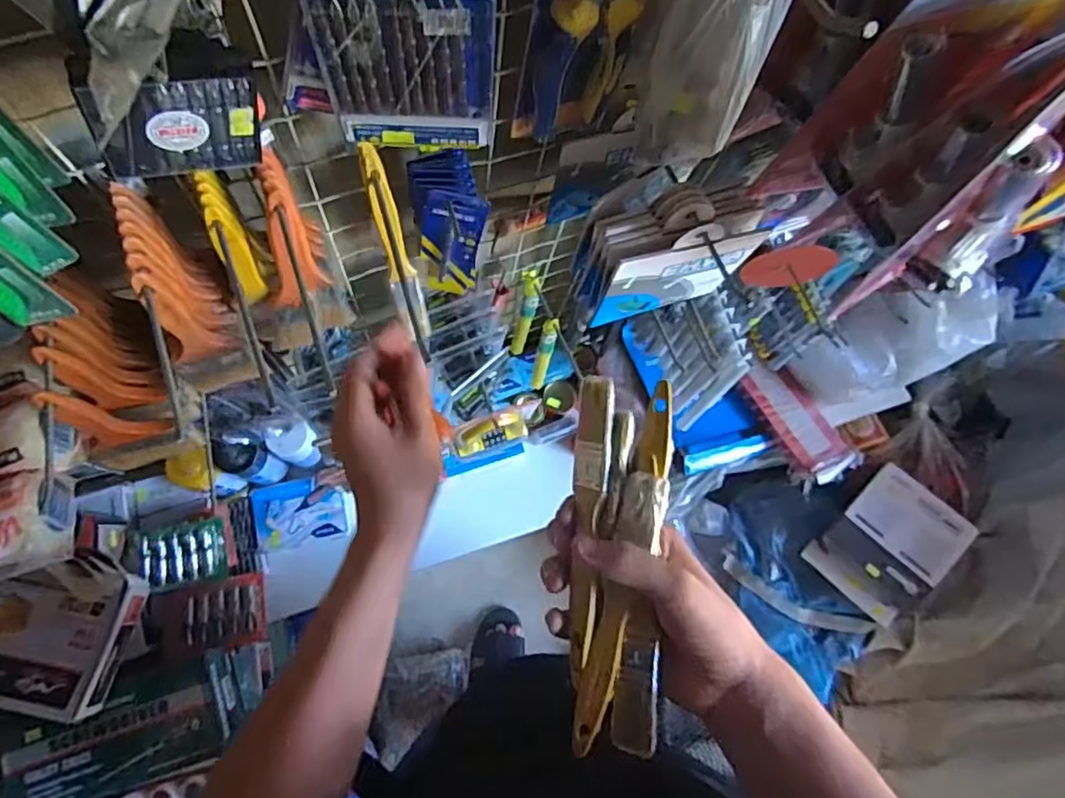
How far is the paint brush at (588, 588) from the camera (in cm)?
36.9
